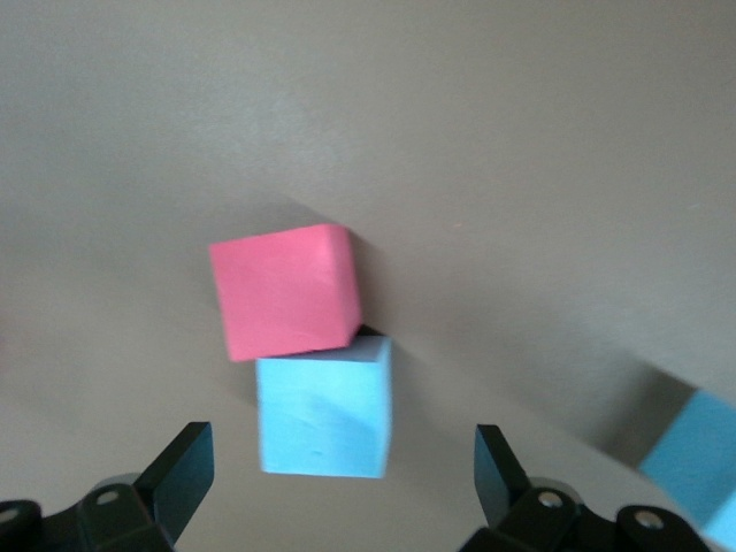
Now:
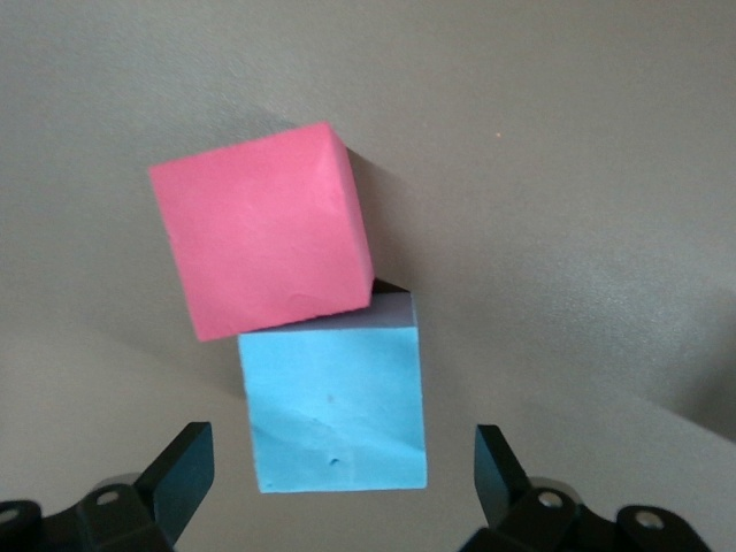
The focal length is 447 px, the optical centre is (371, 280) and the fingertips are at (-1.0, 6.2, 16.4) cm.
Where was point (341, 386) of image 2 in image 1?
[324, 400]
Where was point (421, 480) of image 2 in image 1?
[377, 471]
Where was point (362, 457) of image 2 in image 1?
[336, 451]
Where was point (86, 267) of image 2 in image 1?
[152, 300]
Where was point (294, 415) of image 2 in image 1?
[291, 418]
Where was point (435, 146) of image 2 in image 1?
[411, 231]
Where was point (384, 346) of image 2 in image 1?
[356, 375]
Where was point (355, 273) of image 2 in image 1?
[340, 323]
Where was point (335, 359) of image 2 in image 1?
[321, 381]
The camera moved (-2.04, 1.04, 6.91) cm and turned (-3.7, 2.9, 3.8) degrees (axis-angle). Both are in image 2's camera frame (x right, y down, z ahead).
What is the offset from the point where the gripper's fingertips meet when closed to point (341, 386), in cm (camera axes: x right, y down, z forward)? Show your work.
In image 1: (324, 400)
Lens distortion: small
With the camera's turn undone = (324, 400) rotated by (3.7, -2.9, -3.8) degrees = (309, 374)
Disparity in x = 309 - 341 = -32 px
Pixels from centre = 309 - 371 = -62 px
Depth = (focal length * move right - pixels from centre * move ahead) / disparity = (447 * (-2.04) - (-62) * 6.91) / (-32) = (-911.88 - (-428.42)) / (-32) = -483.46 / (-32) = 15.1 cm
Right of the camera = (x - centre x) * depth / focal length = (341 - 371) * 15.1 / 447 = -1.0 cm
Down from the camera = (y - centre y) * depth / focal length = (386 - 280) * 15.1 / 447 = 3.6 cm
Offset = (right, down, depth) - fingertips = (-1.0, 3.6, 15.1) - (-1.0, 6.2, 16.4) = (0.0, -2.6, -1.3) cm
Between the fingers? no
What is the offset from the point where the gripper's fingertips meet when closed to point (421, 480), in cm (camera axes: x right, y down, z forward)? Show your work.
In image 1: (377, 471)
Lens distortion: small
With the camera's turn undone = (377, 471) rotated by (3.7, -2.9, -3.8) degrees = (366, 438)
Disparity in x = 366 - 421 = -55 px
Pixels from centre = 366 - 371 = -5 px
Depth = (focal length * move right - pixels from centre * move ahead) / disparity = (447 * (-2.04) - (-5) * 6.91) / (-55) = (-911.88 - (-34.55)) / (-55) = -877.33 / (-55) = 16.0 cm
Right of the camera = (x - centre x) * depth / focal length = (421 - 371) * 16.0 / 447 = 1.8 cm
Down from the camera = (y - centre y) * depth / focal length = (480 - 280) * 16.0 / 447 = 7.2 cm
Offset = (right, down, depth) - fingertips = (1.8, 7.2, 16.0) - (-1.0, 6.2, 16.4) = (2.8, 1.0, -0.4) cm
Between the fingers? maybe
